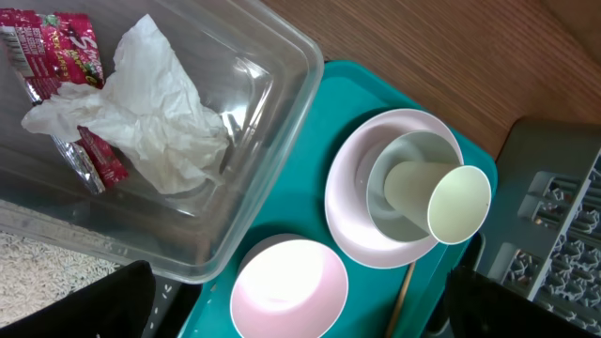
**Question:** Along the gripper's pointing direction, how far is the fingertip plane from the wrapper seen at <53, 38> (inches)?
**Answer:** Estimated 6.5 in.

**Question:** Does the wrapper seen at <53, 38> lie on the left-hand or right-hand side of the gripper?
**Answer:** Pretty sure it's left.

